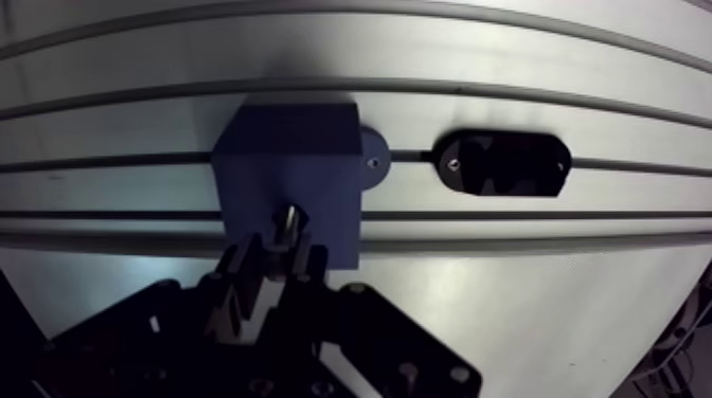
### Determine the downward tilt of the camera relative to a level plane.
58 deg

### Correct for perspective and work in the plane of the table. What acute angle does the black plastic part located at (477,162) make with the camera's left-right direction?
13 deg

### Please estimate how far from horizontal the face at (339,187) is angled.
1 deg

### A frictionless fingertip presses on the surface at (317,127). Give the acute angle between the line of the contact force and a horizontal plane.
3 deg

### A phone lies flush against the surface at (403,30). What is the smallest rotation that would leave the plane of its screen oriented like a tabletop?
0 deg

